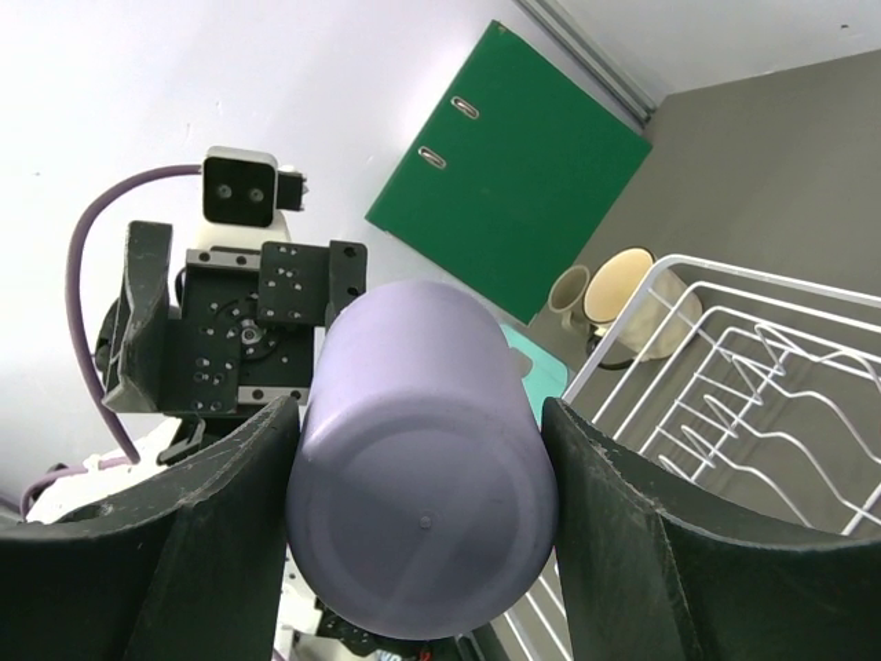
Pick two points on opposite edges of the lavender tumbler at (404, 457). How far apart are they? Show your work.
Real size ≈ 5.5 cm
Edge pixels: (303, 434), (555, 492)
Apparent size = √((555 - 303)² + (492 - 434)²) = 259 px
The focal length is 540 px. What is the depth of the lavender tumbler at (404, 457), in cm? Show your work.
Distance = focal length · real size / apparent size = 540 · 5.5 / 259 = 11.5 cm
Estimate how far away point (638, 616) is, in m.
0.078
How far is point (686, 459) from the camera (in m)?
0.471
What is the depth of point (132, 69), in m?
0.677
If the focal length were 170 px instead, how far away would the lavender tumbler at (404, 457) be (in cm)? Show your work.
Distance = focal length · real size / apparent size = 170 · 5.5 / 259 = 3.6 cm
